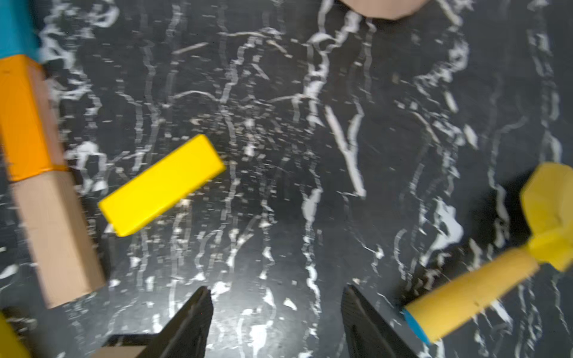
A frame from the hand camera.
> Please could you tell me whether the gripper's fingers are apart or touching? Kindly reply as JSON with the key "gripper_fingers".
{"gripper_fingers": "apart"}
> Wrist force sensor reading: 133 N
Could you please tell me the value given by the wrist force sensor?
133 N
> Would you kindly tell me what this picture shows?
A gripper's two dark fingers reach over a dark marbled surface scattered with colourful blocks and a yellow object with a blue end.
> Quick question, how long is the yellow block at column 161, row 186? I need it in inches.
About 3.6 in
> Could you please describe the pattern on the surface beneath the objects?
It is dark with irregular, pale, marble-like veins running across it.
